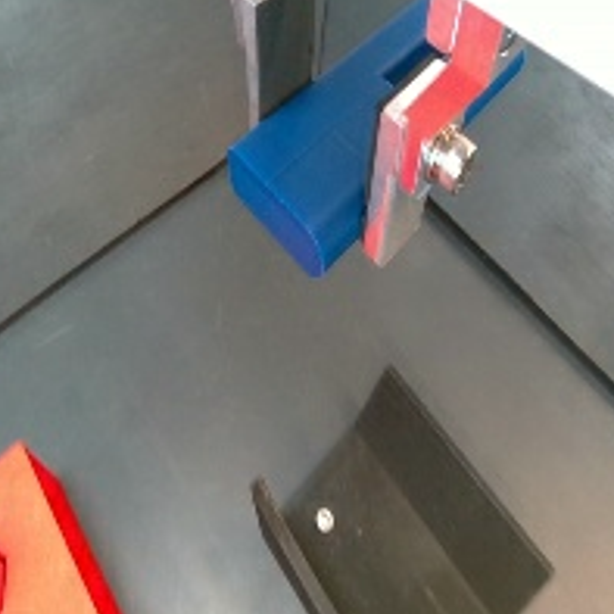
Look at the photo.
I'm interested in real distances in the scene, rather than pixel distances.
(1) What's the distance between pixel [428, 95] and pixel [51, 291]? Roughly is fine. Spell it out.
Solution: fourteen inches
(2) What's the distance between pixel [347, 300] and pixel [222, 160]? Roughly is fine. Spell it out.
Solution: six inches
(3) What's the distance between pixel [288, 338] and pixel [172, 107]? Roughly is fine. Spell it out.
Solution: seven inches
